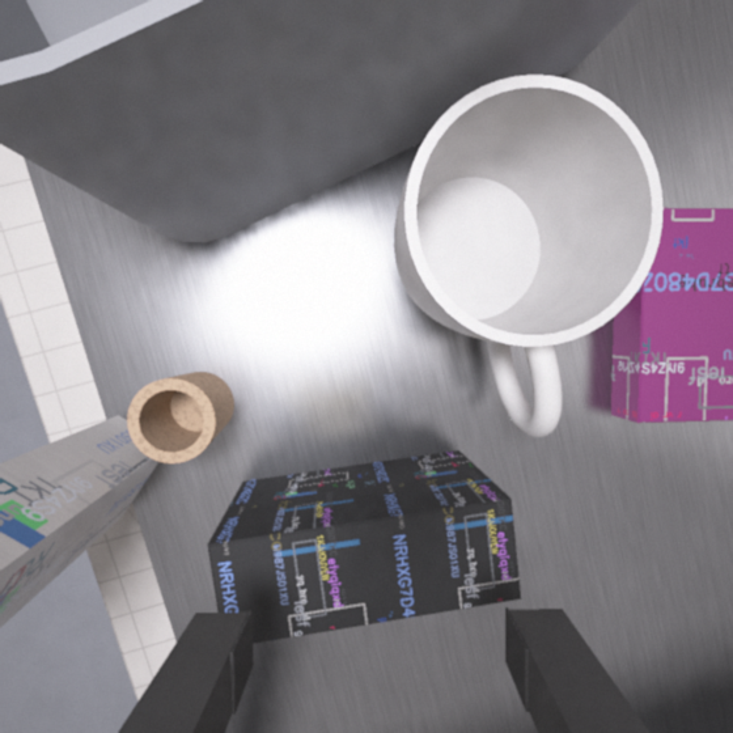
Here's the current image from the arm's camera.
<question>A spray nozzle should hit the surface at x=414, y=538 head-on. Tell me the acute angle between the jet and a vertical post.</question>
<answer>0°</answer>
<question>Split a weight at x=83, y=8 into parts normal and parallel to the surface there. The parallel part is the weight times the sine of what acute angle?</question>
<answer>0°</answer>
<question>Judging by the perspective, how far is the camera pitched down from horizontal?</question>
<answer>84°</answer>
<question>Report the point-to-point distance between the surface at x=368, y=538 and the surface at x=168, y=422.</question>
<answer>11 centimeters</answer>
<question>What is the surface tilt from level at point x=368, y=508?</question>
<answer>90°</answer>
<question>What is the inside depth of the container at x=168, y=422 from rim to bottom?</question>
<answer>4 centimeters</answer>
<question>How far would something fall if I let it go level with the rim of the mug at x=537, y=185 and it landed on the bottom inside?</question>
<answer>7 centimeters</answer>
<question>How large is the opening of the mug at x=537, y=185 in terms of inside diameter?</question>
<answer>8 centimeters</answer>
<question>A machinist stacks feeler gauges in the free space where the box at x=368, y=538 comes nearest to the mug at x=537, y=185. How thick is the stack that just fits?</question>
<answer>2 centimeters</answer>
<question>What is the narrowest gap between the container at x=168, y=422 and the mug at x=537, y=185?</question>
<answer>9 centimeters</answer>
